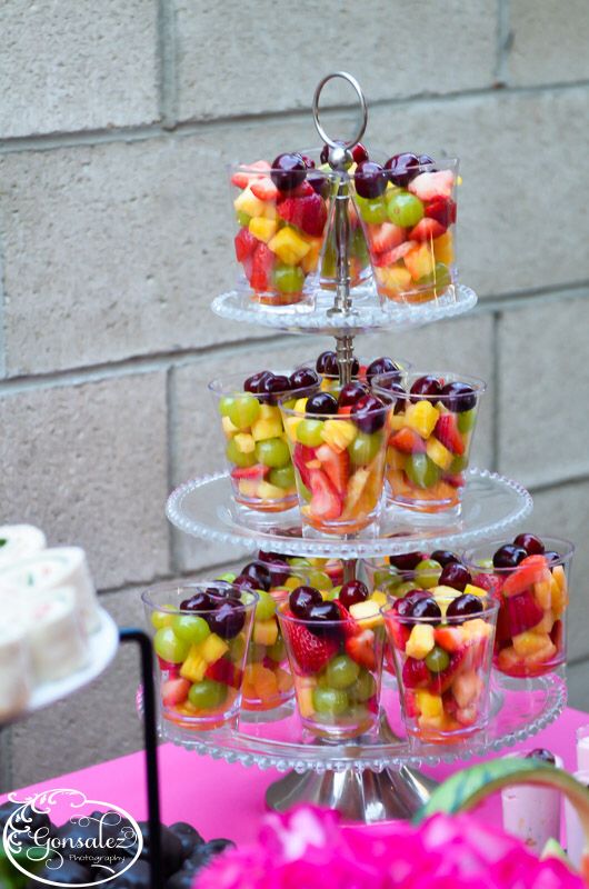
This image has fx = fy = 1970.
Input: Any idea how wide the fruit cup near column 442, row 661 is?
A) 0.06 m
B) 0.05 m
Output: A)
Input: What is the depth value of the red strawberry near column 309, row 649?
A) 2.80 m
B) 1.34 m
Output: B)
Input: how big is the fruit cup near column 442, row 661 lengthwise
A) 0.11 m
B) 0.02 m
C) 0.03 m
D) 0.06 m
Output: A)
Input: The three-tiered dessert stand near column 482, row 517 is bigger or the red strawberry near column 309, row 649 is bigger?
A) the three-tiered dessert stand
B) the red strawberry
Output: A)
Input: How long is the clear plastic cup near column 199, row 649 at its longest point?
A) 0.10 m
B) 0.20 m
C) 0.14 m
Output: A)
